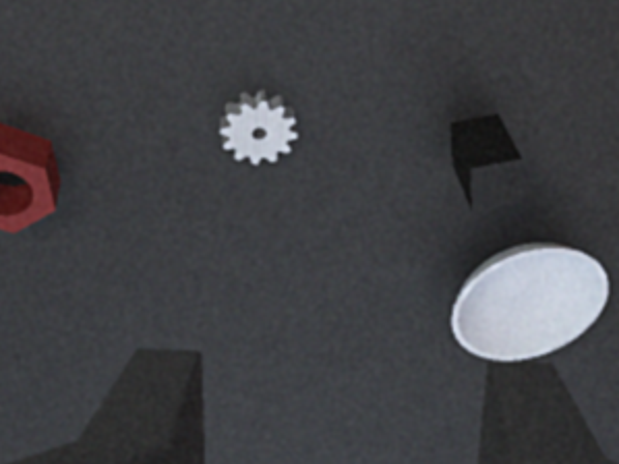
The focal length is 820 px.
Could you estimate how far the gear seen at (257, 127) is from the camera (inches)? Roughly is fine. 14 inches
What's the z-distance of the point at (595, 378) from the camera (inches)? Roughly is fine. 21 inches
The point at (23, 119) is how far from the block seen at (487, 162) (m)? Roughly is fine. 0.20 meters
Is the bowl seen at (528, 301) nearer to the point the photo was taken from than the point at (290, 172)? no
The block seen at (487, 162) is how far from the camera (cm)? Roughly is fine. 35 centimeters
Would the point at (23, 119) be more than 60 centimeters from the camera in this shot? no
